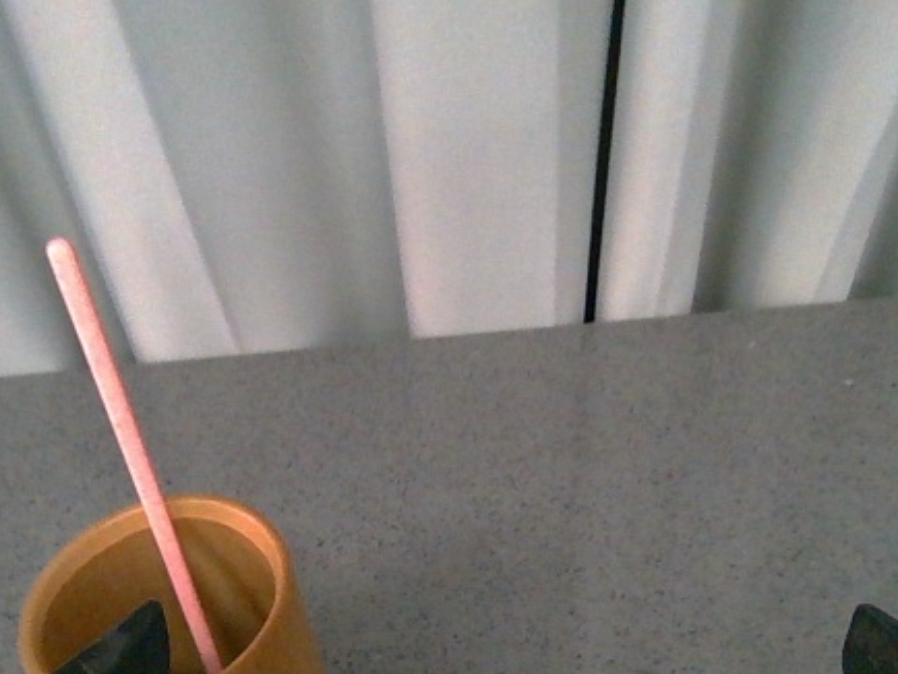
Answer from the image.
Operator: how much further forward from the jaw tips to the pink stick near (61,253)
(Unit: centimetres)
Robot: 16.0 centimetres
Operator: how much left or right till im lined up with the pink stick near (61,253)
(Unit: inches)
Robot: 4.5 inches left
